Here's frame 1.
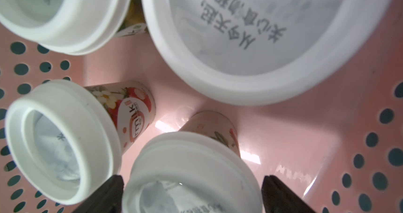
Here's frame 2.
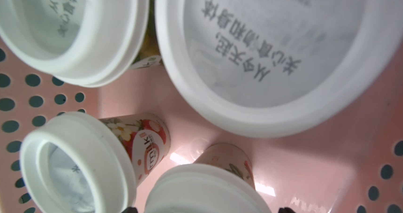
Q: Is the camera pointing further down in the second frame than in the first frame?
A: No.
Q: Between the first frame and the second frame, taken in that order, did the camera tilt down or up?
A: Up.
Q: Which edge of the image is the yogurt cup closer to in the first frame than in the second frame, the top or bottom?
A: Top.
